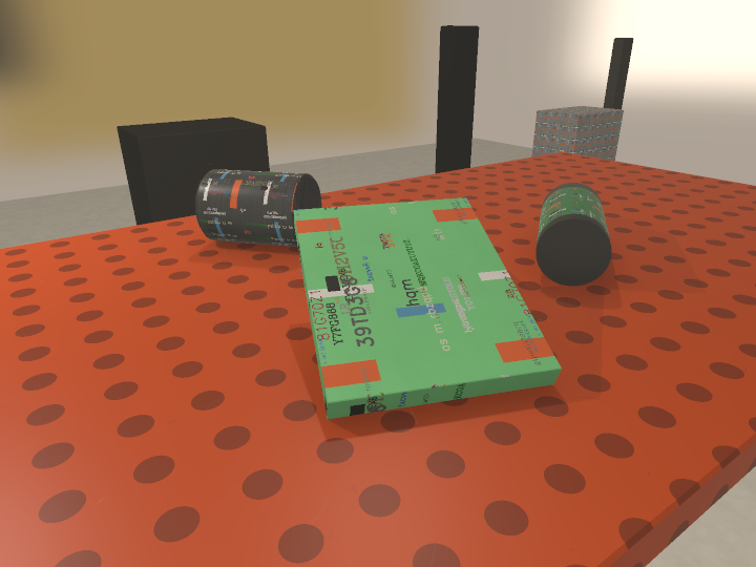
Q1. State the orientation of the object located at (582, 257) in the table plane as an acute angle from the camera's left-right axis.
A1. about 72°

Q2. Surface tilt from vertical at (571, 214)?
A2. about 81°

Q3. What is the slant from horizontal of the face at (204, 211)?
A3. about 84°

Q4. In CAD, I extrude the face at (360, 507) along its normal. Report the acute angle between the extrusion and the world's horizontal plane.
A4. about 90°

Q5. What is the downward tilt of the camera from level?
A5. about 24°

